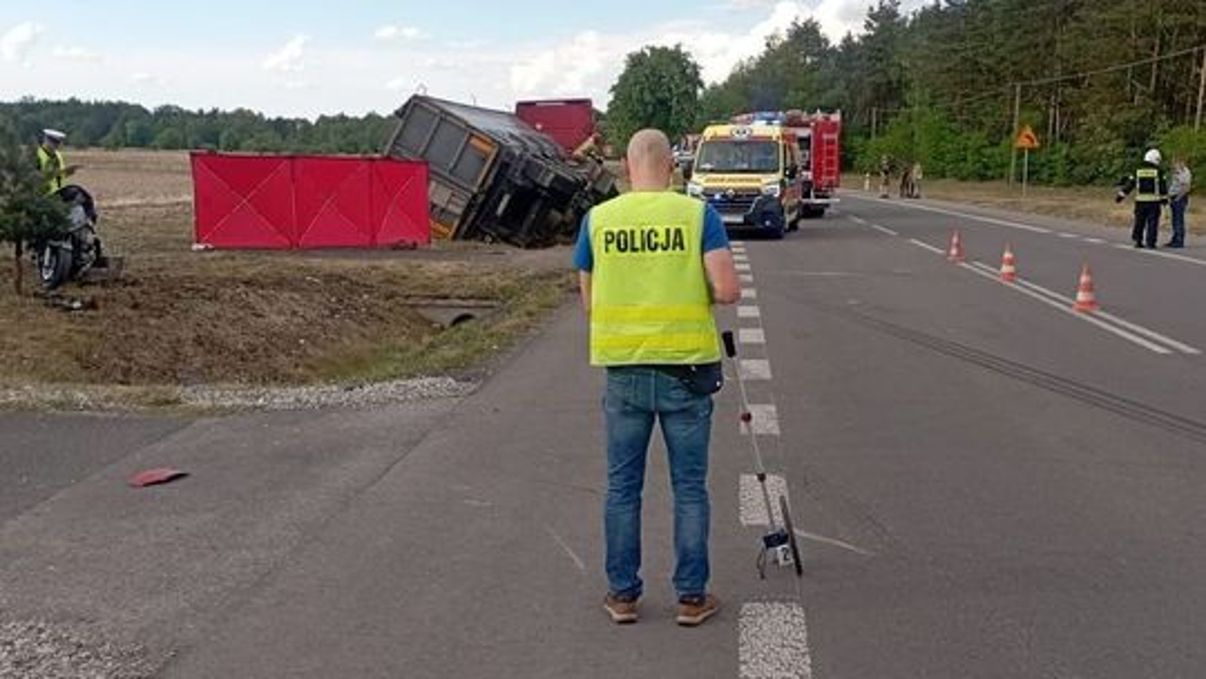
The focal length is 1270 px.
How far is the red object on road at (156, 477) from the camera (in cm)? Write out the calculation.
Edge pixels: (130, 484), (188, 473)
Physical span ≈ 32.0 cm
Apparent span = √((188 − 130)² + (484 − 473)²) = 59 px
Depth = focal length × physical span / apparent span = 1270 × 32.0 / 59 = 688.8 cm
